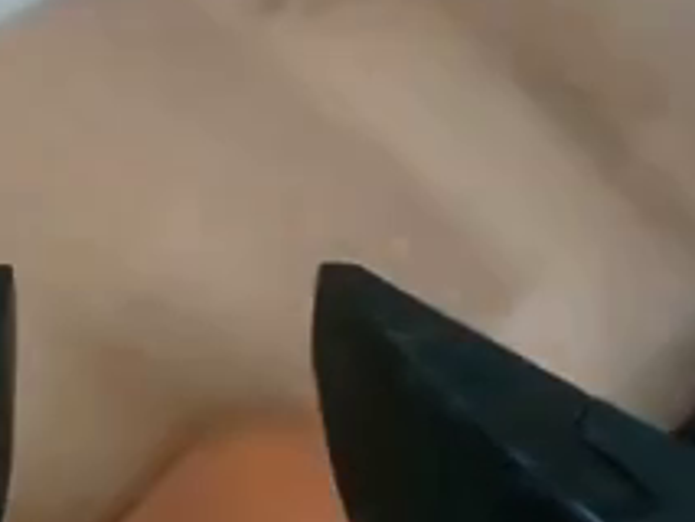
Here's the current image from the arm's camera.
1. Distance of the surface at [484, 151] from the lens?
It's 0.312 m away.
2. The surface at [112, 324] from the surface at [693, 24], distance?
It comes to 0.179 m.
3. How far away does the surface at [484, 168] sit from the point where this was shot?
Around 0.315 m.
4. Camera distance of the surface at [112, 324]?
Somewhere near 0.303 m.
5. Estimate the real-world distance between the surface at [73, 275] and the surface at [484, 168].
That's roughly 0.119 m.
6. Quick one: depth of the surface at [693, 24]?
The surface at [693, 24] sits about 0.312 m away.
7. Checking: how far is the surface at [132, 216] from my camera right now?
About 0.288 m from the camera.
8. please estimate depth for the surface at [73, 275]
Its depth is about 0.291 m.
